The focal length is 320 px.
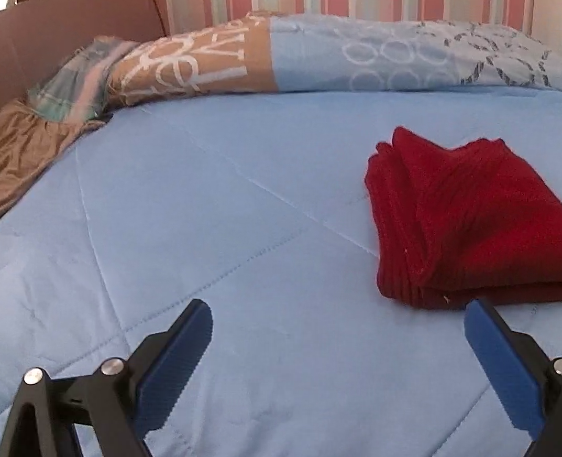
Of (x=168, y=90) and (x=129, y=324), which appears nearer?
(x=129, y=324)

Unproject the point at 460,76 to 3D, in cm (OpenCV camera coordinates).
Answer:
(46.4, -40.4, 69.5)

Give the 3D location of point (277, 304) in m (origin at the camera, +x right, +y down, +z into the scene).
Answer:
(-0.005, 0.069, 0.293)

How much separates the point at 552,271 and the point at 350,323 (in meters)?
0.190

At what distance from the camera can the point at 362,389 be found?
8.44 inches

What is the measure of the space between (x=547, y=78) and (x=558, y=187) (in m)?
0.595

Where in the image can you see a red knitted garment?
(472, 229)

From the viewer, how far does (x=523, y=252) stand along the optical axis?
21.9 centimetres

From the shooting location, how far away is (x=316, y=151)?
53.3 cm

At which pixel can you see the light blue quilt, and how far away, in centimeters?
(231, 229), 39.2 centimeters

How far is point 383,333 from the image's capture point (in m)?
0.250

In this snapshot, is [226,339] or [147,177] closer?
[226,339]

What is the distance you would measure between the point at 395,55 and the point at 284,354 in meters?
0.777

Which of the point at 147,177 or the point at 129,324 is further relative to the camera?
the point at 147,177

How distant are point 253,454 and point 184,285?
188 millimetres

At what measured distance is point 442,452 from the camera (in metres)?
0.160

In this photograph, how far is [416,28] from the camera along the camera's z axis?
33.04 inches

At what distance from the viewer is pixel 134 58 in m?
0.877

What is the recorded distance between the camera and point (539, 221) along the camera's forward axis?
0.778 ft
